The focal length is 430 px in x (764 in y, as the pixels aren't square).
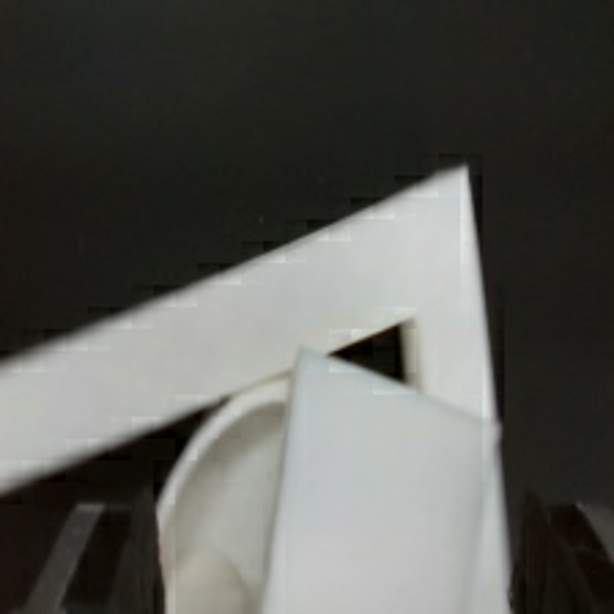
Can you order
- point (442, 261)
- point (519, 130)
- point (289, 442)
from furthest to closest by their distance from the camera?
point (519, 130), point (442, 261), point (289, 442)

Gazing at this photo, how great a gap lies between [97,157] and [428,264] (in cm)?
11.6

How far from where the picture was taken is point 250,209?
0.156m

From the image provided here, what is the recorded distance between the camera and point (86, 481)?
0.535 ft

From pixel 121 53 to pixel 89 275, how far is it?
46 mm

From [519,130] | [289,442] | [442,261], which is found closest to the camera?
[289,442]

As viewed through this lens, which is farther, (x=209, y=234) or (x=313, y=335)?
(x=209, y=234)

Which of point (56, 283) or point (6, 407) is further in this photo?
point (56, 283)

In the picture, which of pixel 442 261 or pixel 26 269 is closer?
pixel 442 261

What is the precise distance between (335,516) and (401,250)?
0.068 meters

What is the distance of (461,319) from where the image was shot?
0.130 m

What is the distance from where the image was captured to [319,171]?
154 mm

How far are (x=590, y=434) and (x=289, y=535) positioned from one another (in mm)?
142

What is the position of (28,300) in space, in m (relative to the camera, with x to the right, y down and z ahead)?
(-0.103, 0.000, 0.158)

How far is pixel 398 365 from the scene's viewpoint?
0.160 m

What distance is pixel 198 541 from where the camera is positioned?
0.513 feet

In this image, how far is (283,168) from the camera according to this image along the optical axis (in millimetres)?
154

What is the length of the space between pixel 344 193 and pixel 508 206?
5.9cm

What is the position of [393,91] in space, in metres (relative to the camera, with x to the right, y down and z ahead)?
(0.029, -0.042, 0.152)

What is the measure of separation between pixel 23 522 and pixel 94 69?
0.326 ft

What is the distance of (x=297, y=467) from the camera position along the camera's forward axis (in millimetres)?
71

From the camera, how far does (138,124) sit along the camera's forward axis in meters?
0.153

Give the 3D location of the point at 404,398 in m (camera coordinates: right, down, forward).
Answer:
(0.015, 0.009, 0.070)
